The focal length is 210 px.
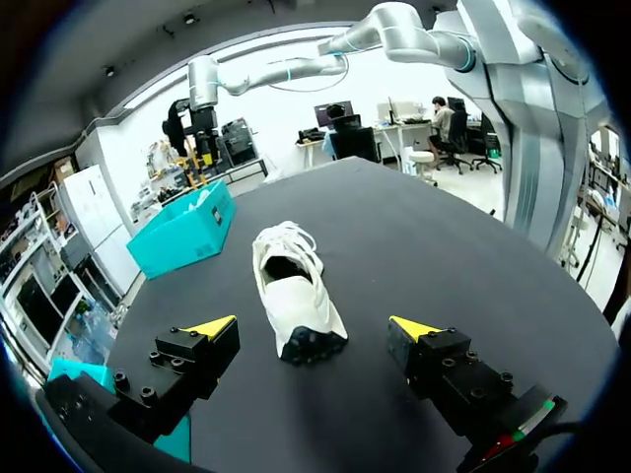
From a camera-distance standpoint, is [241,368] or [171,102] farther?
[171,102]

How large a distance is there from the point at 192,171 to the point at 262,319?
2773 millimetres

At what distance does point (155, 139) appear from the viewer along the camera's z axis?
7.767ft

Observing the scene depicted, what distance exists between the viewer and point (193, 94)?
0.449m

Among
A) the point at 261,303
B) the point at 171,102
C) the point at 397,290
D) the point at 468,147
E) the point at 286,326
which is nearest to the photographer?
the point at 286,326

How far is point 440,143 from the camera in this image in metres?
2.516

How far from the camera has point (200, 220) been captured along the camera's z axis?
0.469 meters

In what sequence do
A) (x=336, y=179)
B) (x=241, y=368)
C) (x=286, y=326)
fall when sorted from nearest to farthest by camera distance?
1. (x=286, y=326)
2. (x=241, y=368)
3. (x=336, y=179)

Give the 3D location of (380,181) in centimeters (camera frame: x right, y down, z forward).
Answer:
(22.8, -20.4, 66.8)

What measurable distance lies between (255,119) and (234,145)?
60.9cm

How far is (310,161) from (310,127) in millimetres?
584

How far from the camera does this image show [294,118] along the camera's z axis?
2743mm

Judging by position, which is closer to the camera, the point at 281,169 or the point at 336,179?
the point at 336,179

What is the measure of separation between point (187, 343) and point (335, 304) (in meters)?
0.253

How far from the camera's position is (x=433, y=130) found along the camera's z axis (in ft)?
9.125

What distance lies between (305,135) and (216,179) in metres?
1.359

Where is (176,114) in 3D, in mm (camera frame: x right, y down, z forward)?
(-1531, -1422, 1639)

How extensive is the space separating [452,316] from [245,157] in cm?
285.7

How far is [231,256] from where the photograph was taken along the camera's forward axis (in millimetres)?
494

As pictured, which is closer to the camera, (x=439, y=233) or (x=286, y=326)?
(x=286, y=326)

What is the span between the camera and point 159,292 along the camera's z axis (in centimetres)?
43.8

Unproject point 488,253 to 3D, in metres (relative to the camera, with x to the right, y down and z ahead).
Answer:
(0.317, 0.022, 0.278)

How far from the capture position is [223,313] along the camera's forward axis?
0.330m
